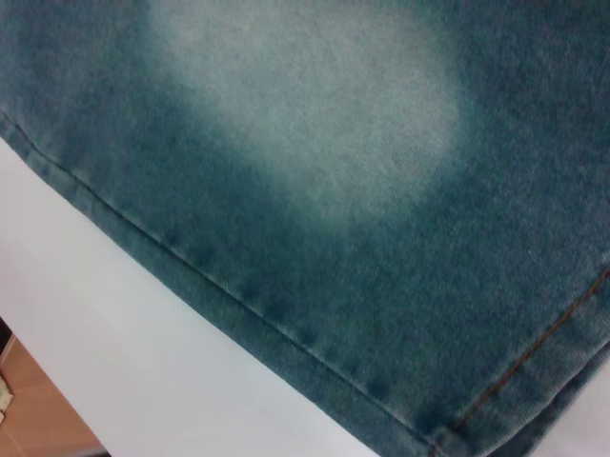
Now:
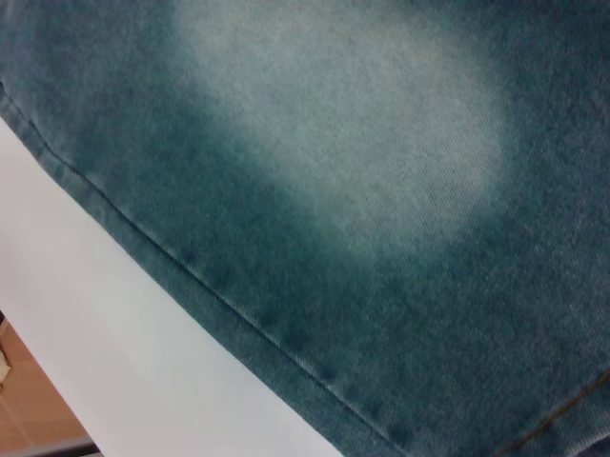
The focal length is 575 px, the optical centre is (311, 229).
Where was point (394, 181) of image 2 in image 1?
[361, 150]
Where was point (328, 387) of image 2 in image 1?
[309, 350]
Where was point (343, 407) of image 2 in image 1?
[324, 368]
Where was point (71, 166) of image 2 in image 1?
[57, 163]
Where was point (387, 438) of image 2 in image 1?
[366, 393]
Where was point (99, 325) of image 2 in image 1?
[90, 314]
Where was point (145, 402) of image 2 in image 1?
[137, 384]
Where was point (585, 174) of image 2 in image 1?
[536, 128]
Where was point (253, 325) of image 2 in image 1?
[235, 298]
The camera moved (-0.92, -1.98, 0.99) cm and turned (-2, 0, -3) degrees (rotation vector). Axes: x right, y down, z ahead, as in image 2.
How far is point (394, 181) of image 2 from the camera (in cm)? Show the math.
In image 1: (361, 150)
Lens distortion: small
Without the rotation = (361, 150) rotated by (2, 0, 3) degrees = (366, 132)
Parallax in y = 132 - 181 = -49 px
Pixels from centre = 132 - 229 = -97 px
Depth = (focal length * move down - pixels from centre * move ahead) / parallax = (575 * (-1.98) - (-97) * 0.99) / (-49) = (-1138.5 - (-96.03)) / (-49) = -1042.47 / (-49) = 21.3 cm
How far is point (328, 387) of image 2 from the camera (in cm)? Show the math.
In image 1: (309, 350)
Lens distortion: small
Without the rotation = (309, 350) rotated by (2, 0, 3) degrees = (303, 329)
Parallax in y = 329 - 387 = -58 px
Pixels from centre = 329 - 229 = 100 px
Depth = (focal length * move down - pixels from centre * move ahead) / parallax = (575 * (-1.98) - 100 * 0.99) / (-58) = (-1138.5 - 99) / (-58) = -1237.5 / (-58) = 21.3 cm
